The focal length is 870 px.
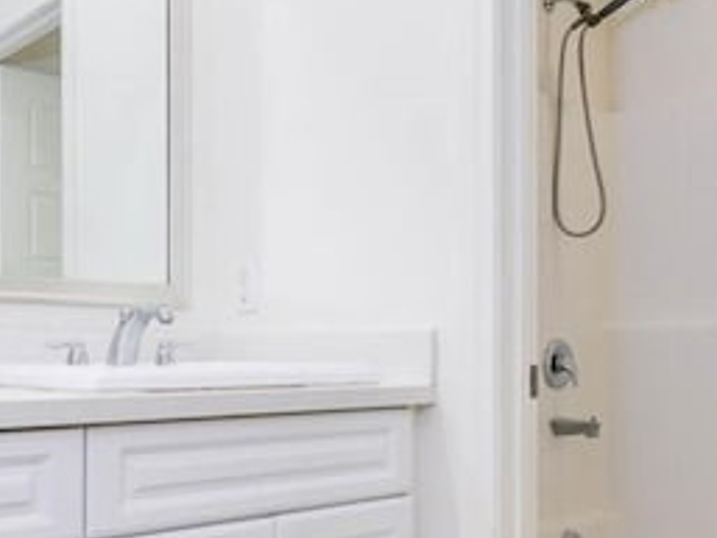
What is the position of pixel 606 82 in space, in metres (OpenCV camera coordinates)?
(0.72, -0.57, 2.95)

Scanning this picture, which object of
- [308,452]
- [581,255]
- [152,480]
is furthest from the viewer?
[581,255]

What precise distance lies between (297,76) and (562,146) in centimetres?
120

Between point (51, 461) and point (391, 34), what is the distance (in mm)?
1010

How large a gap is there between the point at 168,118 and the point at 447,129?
667 millimetres

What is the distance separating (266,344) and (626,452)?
4.84ft

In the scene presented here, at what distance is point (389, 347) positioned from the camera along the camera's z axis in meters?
1.58

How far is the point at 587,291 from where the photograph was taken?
285 cm

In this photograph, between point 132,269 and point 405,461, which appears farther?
point 132,269

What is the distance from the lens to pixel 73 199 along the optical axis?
171 cm

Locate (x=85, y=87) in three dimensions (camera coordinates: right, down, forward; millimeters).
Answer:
(-568, -381, 1759)

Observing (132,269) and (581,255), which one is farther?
(581,255)

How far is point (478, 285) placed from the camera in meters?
1.49

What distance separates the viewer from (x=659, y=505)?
9.06ft

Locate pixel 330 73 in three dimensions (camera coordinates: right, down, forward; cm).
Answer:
(-6, -38, 173)

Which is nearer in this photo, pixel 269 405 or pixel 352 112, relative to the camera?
pixel 269 405

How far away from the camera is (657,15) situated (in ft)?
9.50

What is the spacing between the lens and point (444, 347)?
1534 mm

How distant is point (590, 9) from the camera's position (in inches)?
110

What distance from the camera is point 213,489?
119cm

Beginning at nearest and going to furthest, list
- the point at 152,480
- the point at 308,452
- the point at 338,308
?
1. the point at 152,480
2. the point at 308,452
3. the point at 338,308

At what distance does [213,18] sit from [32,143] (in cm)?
54

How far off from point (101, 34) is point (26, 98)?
9.9 inches
